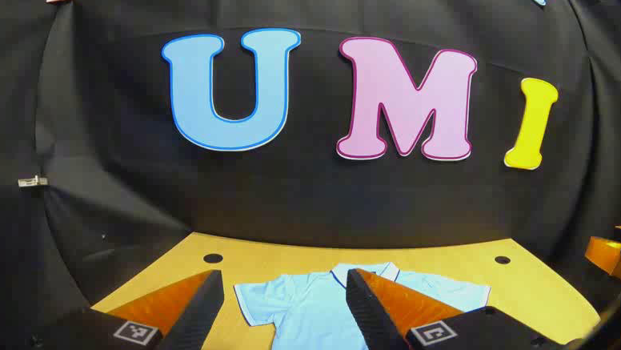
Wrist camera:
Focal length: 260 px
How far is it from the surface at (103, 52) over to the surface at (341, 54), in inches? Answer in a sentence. The surface at (103, 52) and the surface at (341, 54) sit about 26.1 in from each other.
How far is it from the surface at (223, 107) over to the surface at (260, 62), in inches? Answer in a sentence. The surface at (223, 107) and the surface at (260, 62) sit about 5.6 in from each other.
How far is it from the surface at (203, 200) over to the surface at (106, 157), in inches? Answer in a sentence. The surface at (203, 200) and the surface at (106, 157) sit about 13.0 in from each other.
